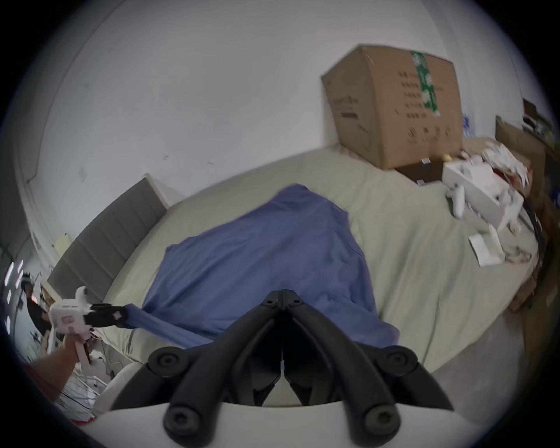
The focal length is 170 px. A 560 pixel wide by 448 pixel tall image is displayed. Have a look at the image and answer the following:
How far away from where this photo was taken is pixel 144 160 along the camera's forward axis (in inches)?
40.30

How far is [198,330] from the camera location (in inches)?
10.72

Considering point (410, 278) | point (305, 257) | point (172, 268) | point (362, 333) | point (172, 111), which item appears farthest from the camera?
point (172, 111)

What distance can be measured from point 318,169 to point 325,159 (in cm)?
14.0

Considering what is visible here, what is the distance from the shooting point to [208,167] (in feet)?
3.681

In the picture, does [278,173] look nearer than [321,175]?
No

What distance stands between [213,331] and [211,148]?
113.6 cm

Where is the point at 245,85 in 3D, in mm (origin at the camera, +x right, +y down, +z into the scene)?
(-219, -883, 795)

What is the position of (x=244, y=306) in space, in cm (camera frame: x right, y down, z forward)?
(-7.1, 16.4, 30.1)

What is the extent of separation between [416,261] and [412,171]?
0.429 m

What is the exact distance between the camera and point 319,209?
17.77 inches

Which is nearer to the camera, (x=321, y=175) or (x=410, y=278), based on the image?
(x=410, y=278)

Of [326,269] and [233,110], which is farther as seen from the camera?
[233,110]

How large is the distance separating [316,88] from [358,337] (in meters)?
1.216

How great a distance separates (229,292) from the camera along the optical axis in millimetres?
341

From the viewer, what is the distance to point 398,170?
518 millimetres

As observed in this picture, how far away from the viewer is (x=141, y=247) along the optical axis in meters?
0.810

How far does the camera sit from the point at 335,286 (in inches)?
10.87

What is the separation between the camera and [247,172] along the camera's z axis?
1.114 meters

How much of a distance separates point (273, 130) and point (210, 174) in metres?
0.567

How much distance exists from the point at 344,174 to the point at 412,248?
1.398ft

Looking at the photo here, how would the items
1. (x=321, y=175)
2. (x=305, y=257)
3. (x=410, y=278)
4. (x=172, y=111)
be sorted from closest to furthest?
(x=410, y=278)
(x=305, y=257)
(x=321, y=175)
(x=172, y=111)

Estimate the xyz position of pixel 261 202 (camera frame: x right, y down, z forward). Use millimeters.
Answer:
(-71, -87, 644)
